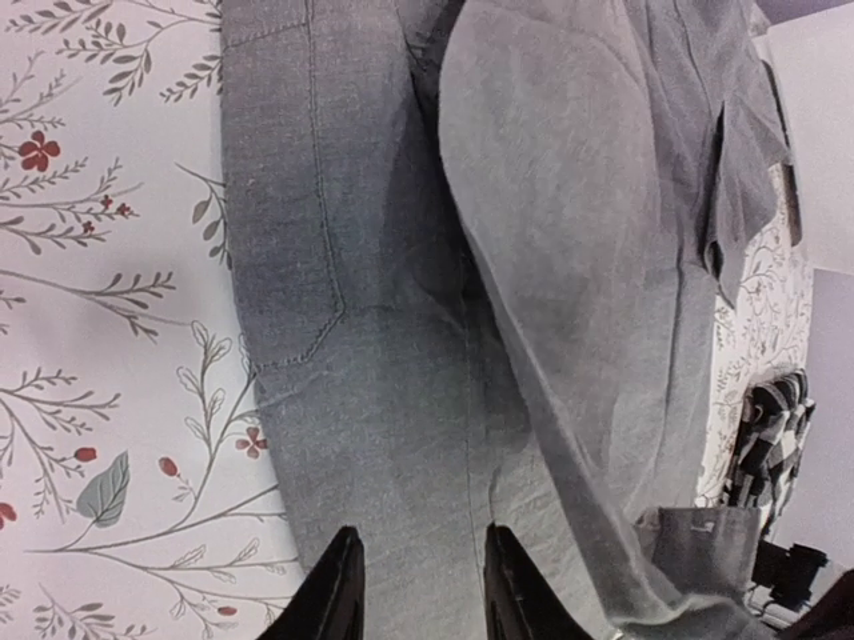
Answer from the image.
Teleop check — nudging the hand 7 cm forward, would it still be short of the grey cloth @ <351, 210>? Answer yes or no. Yes
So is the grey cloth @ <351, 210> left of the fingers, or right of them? Left
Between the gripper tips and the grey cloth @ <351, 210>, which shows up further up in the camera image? The grey cloth @ <351, 210>
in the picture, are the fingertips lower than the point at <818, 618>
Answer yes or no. No
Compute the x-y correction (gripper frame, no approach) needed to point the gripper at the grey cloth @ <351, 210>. Left 2.5 cm, up 5.4 cm
